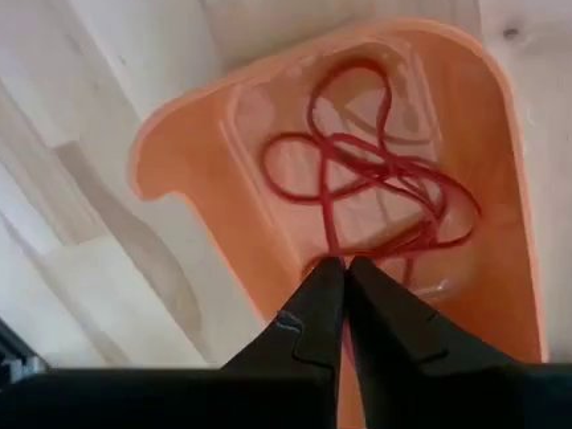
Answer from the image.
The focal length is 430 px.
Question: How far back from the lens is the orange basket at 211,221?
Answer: Around 159 millimetres.

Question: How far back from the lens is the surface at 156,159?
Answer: Around 128 millimetres.

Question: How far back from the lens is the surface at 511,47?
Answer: Around 149 millimetres.

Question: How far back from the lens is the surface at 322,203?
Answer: Around 191 millimetres.

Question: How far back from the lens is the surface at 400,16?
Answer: Around 147 millimetres.

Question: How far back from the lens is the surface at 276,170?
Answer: Around 183 millimetres.

